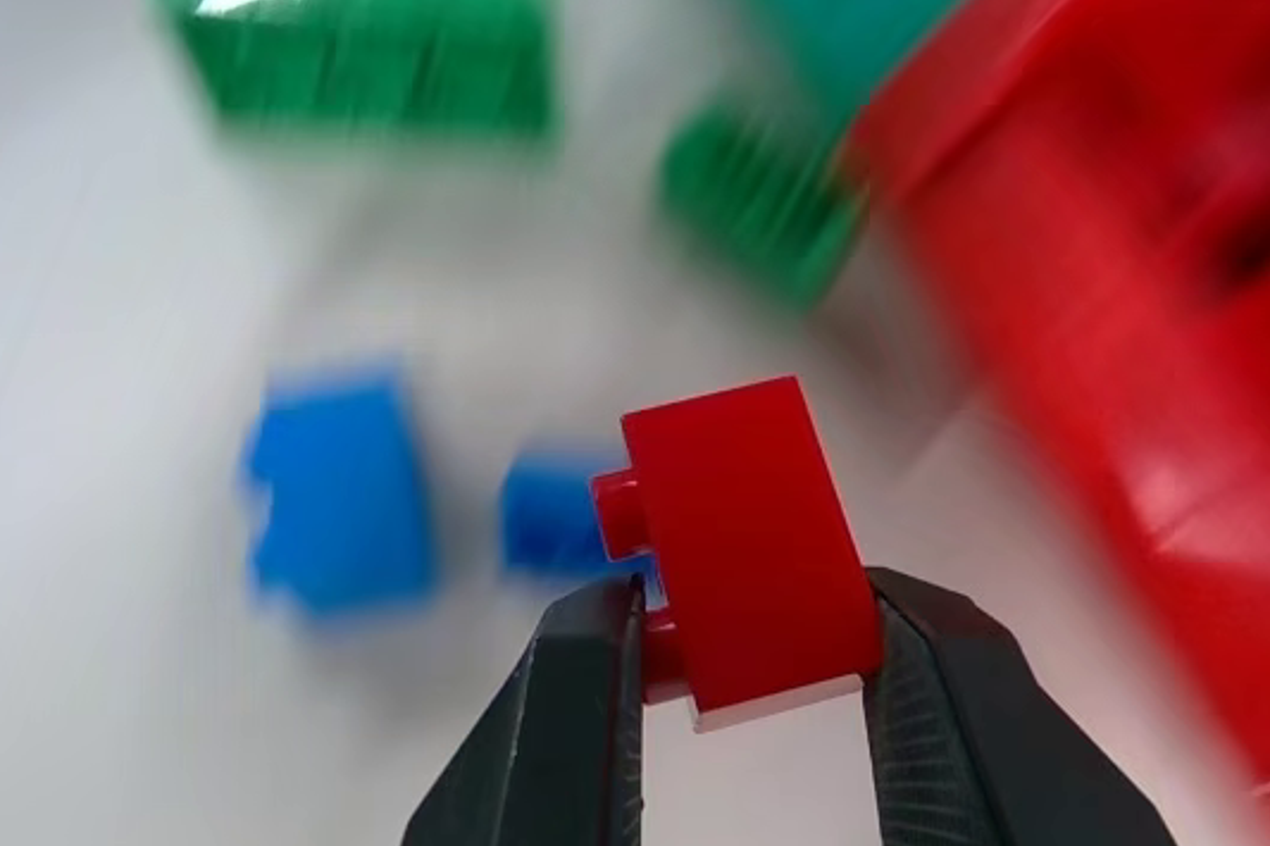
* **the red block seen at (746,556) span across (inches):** 0.8
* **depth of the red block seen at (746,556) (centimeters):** 9.1
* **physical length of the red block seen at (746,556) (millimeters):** 32
